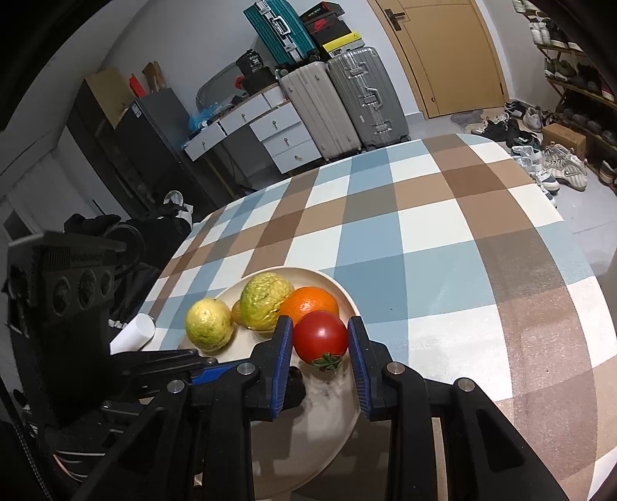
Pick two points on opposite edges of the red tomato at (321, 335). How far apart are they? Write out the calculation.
Physical size ≈ 3.0 cm
Edges: (307, 363), (333, 313)
Apparent size = sqrt((333 - 307)^2 + (363 - 313)^2) = 56 px
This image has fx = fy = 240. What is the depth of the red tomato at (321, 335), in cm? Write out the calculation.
Depth = focal length * physical size / apparent size = 240 * 3.0 / 56 = 12.9 cm
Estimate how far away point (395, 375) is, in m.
0.076
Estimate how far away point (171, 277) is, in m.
0.426
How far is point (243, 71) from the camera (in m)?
1.174
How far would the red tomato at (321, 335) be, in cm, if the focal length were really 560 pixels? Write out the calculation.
Depth = focal length * physical size / apparent size = 560 * 3.0 / 56 = 30.0 cm
